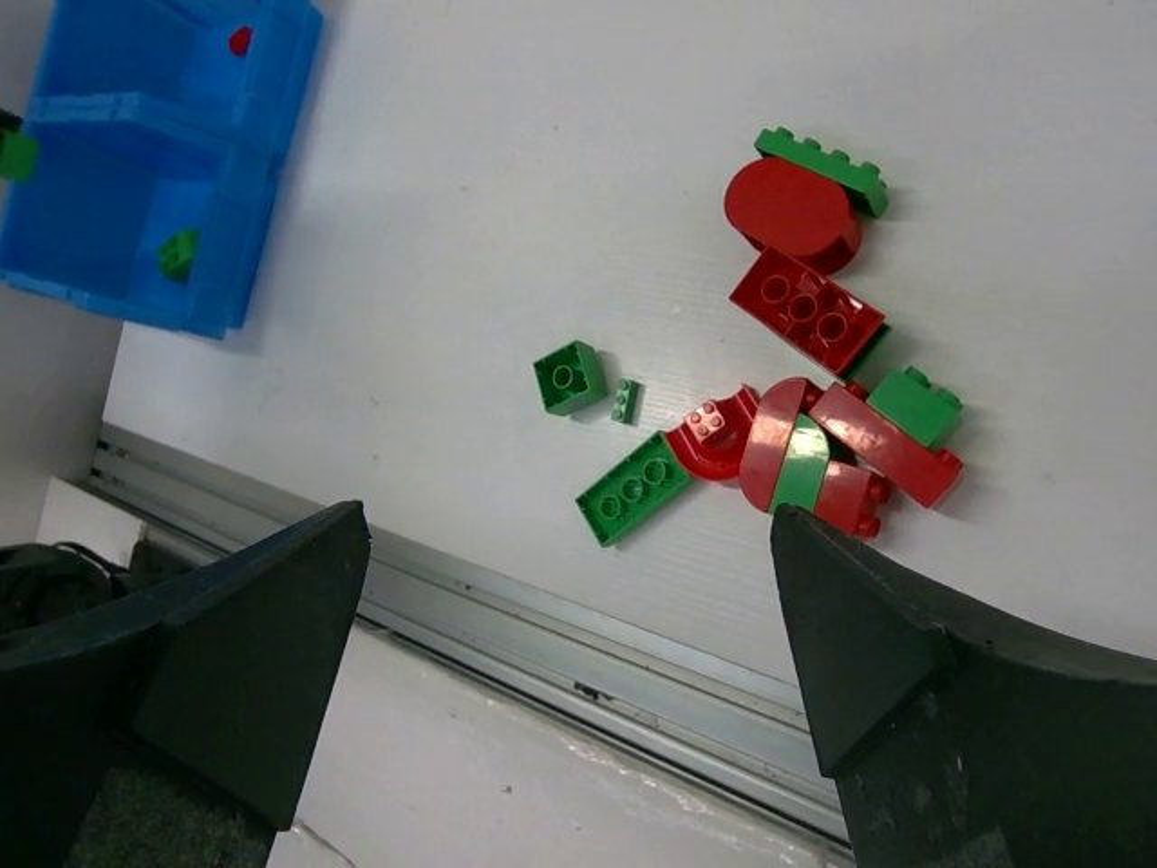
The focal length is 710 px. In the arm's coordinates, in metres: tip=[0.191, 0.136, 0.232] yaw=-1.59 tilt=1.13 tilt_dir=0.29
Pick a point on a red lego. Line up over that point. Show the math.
Red lego: pixel (789, 297)
Spot straight below the gripper: (834, 536)
Error right in the image ~ -0.004 m
Error up in the image ~ 0.104 m
Image right, in the arm's axes = (cos(yaw), sin(yaw)) = (cos(-1.59), sin(-1.59)) = (-0.019, -1.000)
Image up, in the arm's axes = (-sin(yaw), cos(yaw)) = (1.000, -0.019)
Move = error right * image right + error up * image up = -0.004 * (-0.019, -1.000) + 0.104 * (1.000, -0.019) = (0.104, 0.002) m
Target = tip + move = (0.191, 0.136) + (0.104, 0.002) = (0.295, 0.138) m
Length of the move = sqrt(0.104**2 + 0.002**2) = 0.104 m
Lined up before the move (within 0.02 m)? 0.104 >= 0.02, so no
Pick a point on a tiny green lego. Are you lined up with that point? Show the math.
Tiny green lego: pixel (861, 179)
Spot straight below the gripper: (834, 536)
Error right in the image ~ 0.028 m
Error up in the image ~ 0.156 m
Image right, in the arm's axes = (cos(yaw), sin(yaw)) = (cos(-1.59), sin(-1.59)) = (-0.019, -1.000)
Image up, in the arm's axes = (-sin(yaw), cos(yaw)) = (1.000, -0.019)
Move = error right * image right + error up * image up = 0.028 * (-0.019, -1.000) + 0.156 * (1.000, -0.019) = (0.155, -0.031) m
Target = tip + move = (0.191, 0.136) + (0.155, -0.031) = (0.346, 0.105) m
Length of the move = sqrt(0.155**2 + (-0.031)**2) = 0.158 m
Lined up (within 0.02 m)? 0.158 >= 0.02, so no
